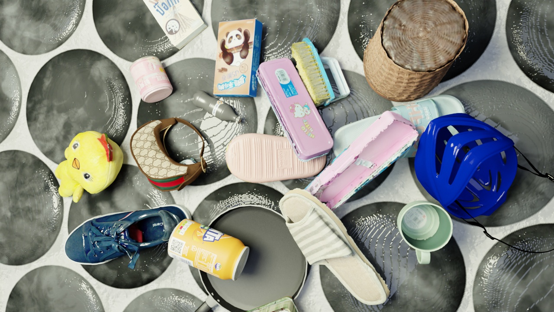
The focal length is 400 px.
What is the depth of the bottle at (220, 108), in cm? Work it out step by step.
Edge pixels: (193, 95), (241, 120)
Actual size ≈ 11.2 cm
Size in pixels = sqrt((241 - 193)^2 + (120 - 95)^2) = 54 px
Distance = focal length * actual size / size in pixels = 400 * 11.2 / 54 = 83.0 cm
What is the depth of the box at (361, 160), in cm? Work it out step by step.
Edge pixels: (320, 201), (407, 119)
Actual size ≈ 20.9 cm
Size in pixels = sqrt((407 - 320)^2 + (201 - 119)^2) = 120 px
Distance = focal length * actual size / size in pixels = 400 * 20.9 / 120 = 69.7 cm
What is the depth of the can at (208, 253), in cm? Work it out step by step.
Edge pixels: (170, 234), (245, 265)
Actual size ≈ 15.5 cm
Size in pixels = sqrt((245 - 170)^2 + (265 - 234)^2) = 81 px
Distance = focal length * actual size / size in pixels = 400 * 15.5 / 81 = 76.5 cm
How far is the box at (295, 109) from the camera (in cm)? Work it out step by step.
Edge pixels: (269, 60), (319, 156)
Actual size ≈ 20.7 cm
Size in pixels = sqrt((319 - 269)^2 + (156 - 60)^2) = 108 px
Distance = focal length * actual size / size in pixels = 400 * 20.7 / 108 = 76.7 cm
